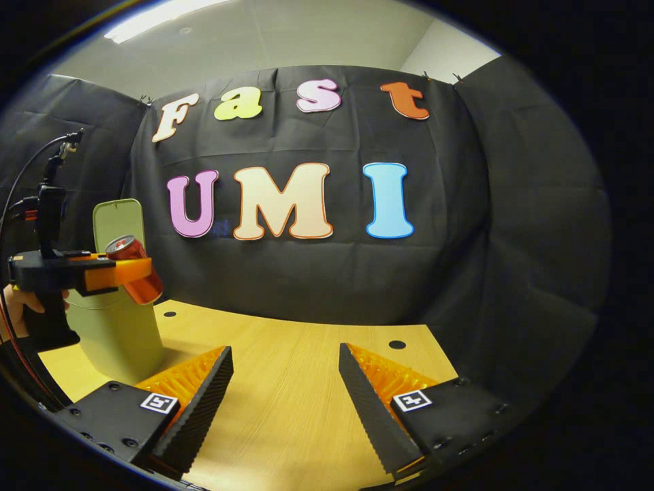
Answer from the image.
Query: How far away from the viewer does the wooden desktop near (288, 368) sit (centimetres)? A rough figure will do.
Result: about 50 centimetres
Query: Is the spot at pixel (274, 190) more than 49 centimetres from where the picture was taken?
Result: yes
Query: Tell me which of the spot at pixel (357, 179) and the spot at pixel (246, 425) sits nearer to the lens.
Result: the spot at pixel (246, 425)
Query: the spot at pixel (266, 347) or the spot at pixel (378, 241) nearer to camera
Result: the spot at pixel (266, 347)
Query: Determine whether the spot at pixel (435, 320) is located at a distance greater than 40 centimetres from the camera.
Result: yes
